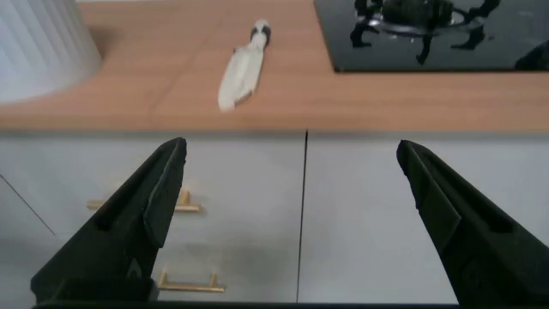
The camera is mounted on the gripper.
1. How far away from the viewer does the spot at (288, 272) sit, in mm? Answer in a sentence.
Relative to the camera, the spot at (288, 272) sits at a depth of 540 mm.
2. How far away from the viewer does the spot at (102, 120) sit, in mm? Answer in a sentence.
Relative to the camera, the spot at (102, 120) sits at a depth of 284 mm.
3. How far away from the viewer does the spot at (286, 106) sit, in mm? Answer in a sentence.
Relative to the camera, the spot at (286, 106) sits at a depth of 288 mm.
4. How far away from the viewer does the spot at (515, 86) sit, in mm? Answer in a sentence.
Relative to the camera, the spot at (515, 86) sits at a depth of 307 mm.
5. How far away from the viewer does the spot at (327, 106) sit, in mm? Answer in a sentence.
Relative to the camera, the spot at (327, 106) sits at a depth of 287 mm.
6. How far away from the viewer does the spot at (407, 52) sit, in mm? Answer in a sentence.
Relative to the camera, the spot at (407, 52) sits at a depth of 374 mm.
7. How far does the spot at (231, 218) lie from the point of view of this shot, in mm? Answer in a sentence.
The spot at (231, 218) lies at roughly 420 mm from the camera.
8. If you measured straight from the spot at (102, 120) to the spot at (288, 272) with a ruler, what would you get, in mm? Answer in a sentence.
Measured in 3D, the distance from the spot at (102, 120) to the spot at (288, 272) is 419 mm.
